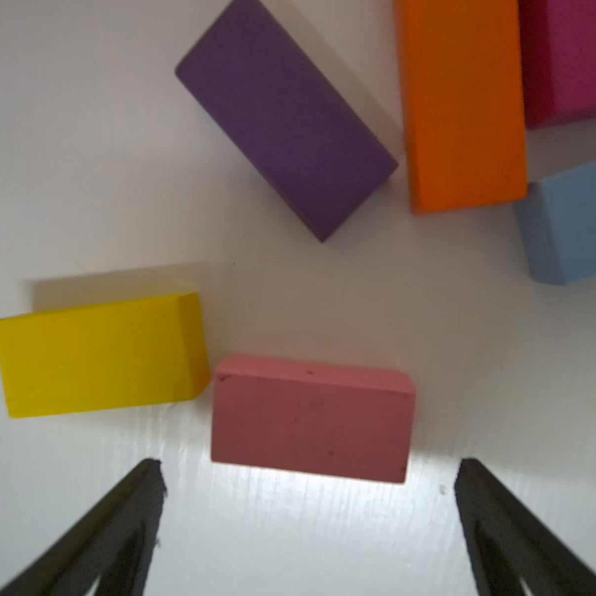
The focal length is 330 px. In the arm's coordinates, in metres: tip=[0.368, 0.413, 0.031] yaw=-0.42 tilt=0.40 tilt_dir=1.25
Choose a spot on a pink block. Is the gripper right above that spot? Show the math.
Pink block: pixel (311, 418)
Where the gripper would land: (305, 471)
Error right in the picture: about 0.002 m
Error up in the picture: about 0.016 m
Picture right, in the arm's axes = (cos(yaw), sin(yaw)) = (cos(-0.42), sin(-0.42)) = (0.913, -0.408)
Picture up, in the arm's axes = (-sin(yaw), cos(yaw)) = (0.408, 0.913)
Move = error right * picture right + error up * picture up = 0.002 * (0.913, -0.408) + 0.016 * (0.408, 0.913) = (0.008, 0.014) m
New position = tip + move = (0.368, 0.413) + (0.008, 0.014) = (0.376, 0.427) m
Length of the move = sqrt(0.008^2 + 0.014^2) = 0.016 m
Lined up (within 0.02 m)? 0.016 < 0.02, so yes
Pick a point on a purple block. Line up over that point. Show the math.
Purple block: pixel (285, 115)
Where the gripper would land: (305, 471)
Error right in the picture: about -0.006 m
Error up in the picture: about 0.096 m
Picture right, in the arm's axes = (cos(yaw), sin(yaw)) = (cos(-0.42), sin(-0.42)) = (0.913, -0.408)
Picture up, in the arm's axes = (-sin(yaw), cos(yaw)) = (0.408, 0.913)
Move = error right * picture right + error up * picture up = -0.006 * (0.913, -0.408) + 0.096 * (0.408, 0.913) = (0.034, 0.090) m
New position = tip + move = (0.368, 0.413) + (0.034, 0.090) = (0.402, 0.503) m
Length of the move = sqrt(0.034^2 + 0.090^2) = 0.096 m
Lined up before moving (within 0.02 m)? 0.096 >= 0.02, so no
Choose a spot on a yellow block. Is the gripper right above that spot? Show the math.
Yellow block: pixel (97, 355)
Where the gripper would land: (305, 471)
Error right in the picture: about -0.063 m
Error up in the picture: about 0.033 m
Picture right, in the arm's axes = (cos(yaw), sin(yaw)) = (cos(-0.42), sin(-0.42)) = (0.913, -0.408)
Picture up, in the arm's axes = (-sin(yaw), cos(yaw)) = (0.408, 0.913)
Move = error right * picture right + error up * picture up = -0.063 * (0.913, -0.408) + 0.033 * (0.408, 0.913) = (-0.044, 0.056) m
New position = tip + move = (0.368, 0.413) + (-0.044, 0.056) = (0.324, 0.469) m
Length of the move = sqrt((-0.044)^2 + 0.056^2) = 0.071 m
Lined up (within 0.02 m)? 0.071 >= 0.02, so no
